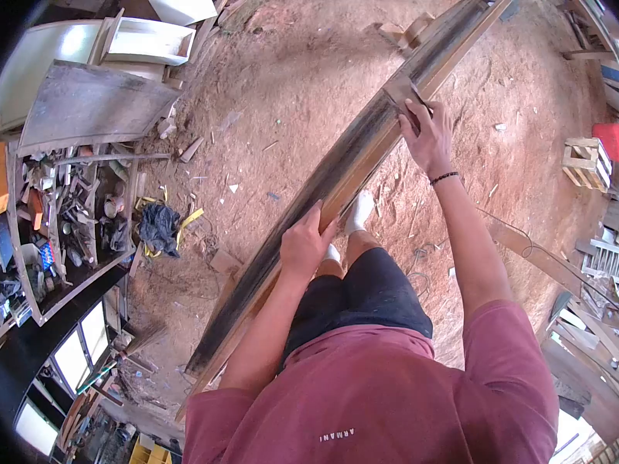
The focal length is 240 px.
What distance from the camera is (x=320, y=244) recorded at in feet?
1.494

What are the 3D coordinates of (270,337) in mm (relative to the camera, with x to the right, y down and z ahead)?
(-73, 190, 398)

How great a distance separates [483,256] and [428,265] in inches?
44.18

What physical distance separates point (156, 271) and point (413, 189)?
1.759 meters

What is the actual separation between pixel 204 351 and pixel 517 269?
6.942ft

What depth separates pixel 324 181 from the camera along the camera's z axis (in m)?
0.528

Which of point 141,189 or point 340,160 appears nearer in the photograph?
point 340,160

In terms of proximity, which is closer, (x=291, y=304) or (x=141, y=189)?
(x=291, y=304)

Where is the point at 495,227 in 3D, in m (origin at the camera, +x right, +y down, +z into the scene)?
(1.204, -0.037, 1.205)

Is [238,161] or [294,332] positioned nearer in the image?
[294,332]

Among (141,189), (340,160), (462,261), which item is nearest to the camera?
(462,261)

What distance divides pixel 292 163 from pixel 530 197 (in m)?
1.701

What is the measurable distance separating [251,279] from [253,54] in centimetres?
118.7

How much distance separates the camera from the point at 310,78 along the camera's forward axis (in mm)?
1066

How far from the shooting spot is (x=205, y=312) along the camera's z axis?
1505 mm

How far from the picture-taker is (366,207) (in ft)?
4.018

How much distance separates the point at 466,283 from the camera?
349 millimetres

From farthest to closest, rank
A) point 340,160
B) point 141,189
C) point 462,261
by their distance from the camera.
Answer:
point 141,189
point 340,160
point 462,261

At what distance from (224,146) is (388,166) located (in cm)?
89.4

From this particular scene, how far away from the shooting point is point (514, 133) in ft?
3.460

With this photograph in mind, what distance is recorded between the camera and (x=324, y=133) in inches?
44.80

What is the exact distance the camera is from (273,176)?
123.9cm

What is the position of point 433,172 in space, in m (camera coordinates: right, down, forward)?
(0.233, -0.115, 0.399)
